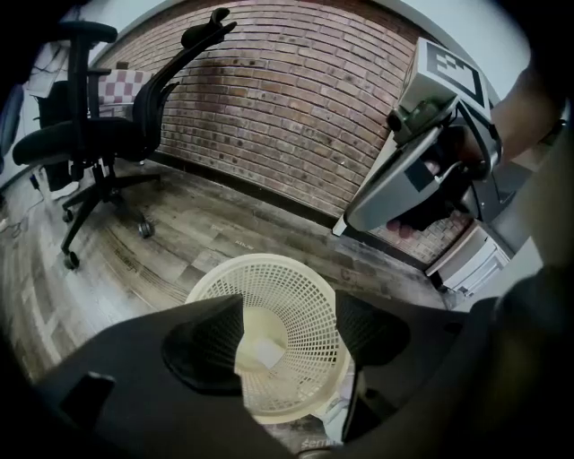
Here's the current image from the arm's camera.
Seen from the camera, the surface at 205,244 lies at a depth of 503 millimeters.
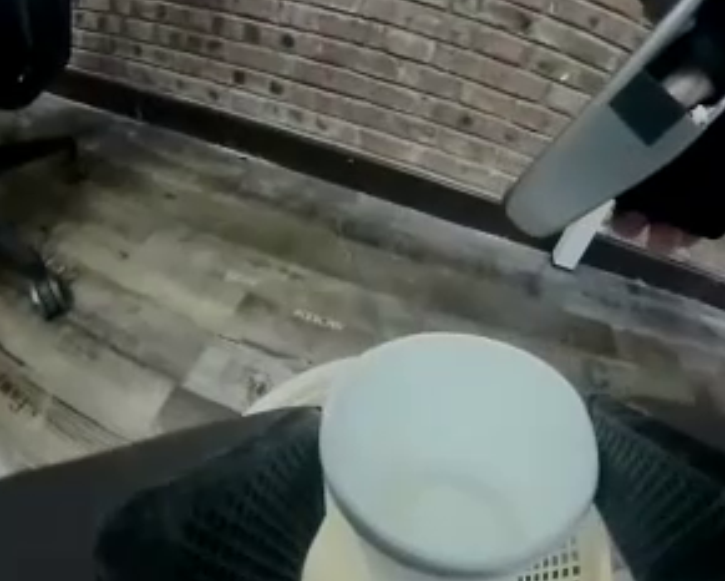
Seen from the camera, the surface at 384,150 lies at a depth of 833 millimeters.
